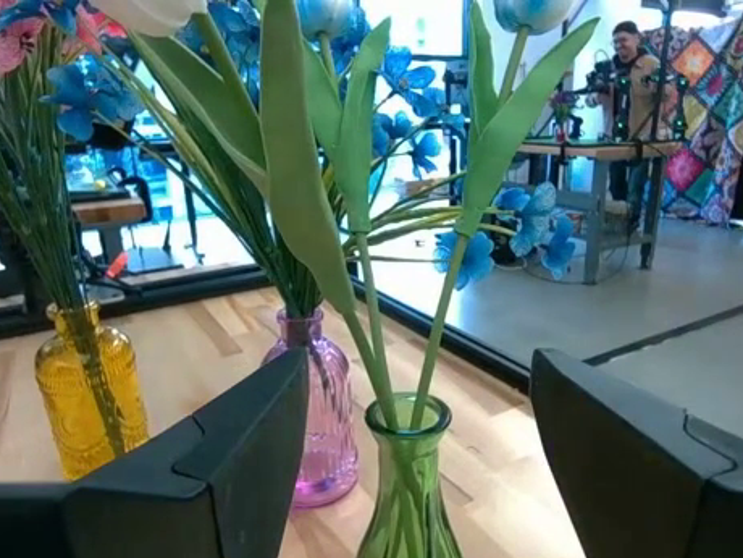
### Give the two-axis move, ignoring depth, that centers the gripper on the leaf at pixel (x=301, y=212). I need it in millimetres.
left: 34, up: 23

### how much left or right till im lined up with the green stem at pixel (x=524, y=29)
I need it in millimetres.
right: 46

### In the picture from the camera on the wrist, what's the up/down difference between the green stem at pixel (x=524, y=29) and the gripper's direction line, in millimetres?
up: 79

### How far does the green stem at pixel (x=524, y=29) lie from the point of view of this shot, in millimetres? Just the number.
212

### How far should the end effector advance along its axis to be level with the leaf at pixel (x=301, y=212), in millimetres? Just the number.
50

